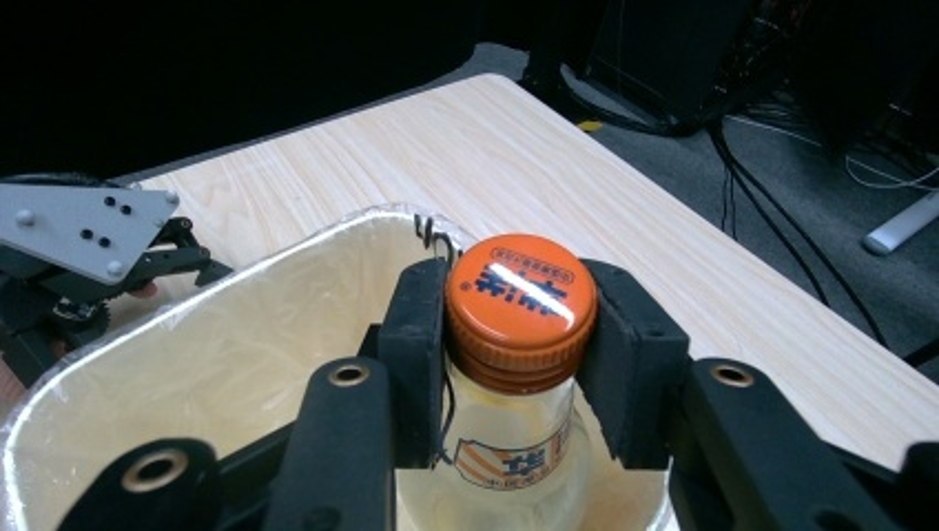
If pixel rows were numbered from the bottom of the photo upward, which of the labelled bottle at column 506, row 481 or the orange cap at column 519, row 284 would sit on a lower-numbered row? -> The labelled bottle.
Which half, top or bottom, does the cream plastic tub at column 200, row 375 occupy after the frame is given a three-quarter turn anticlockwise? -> Top.
